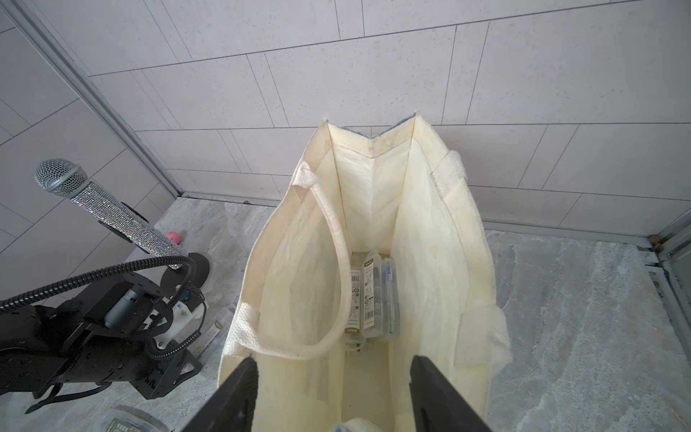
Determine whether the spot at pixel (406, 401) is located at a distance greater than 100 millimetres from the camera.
Yes.
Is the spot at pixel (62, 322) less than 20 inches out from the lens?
Yes.
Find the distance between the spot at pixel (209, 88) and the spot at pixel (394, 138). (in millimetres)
420
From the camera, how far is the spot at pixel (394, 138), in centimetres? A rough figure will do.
30
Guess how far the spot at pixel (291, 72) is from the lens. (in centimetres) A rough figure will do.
42
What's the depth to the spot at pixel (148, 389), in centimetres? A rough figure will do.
35
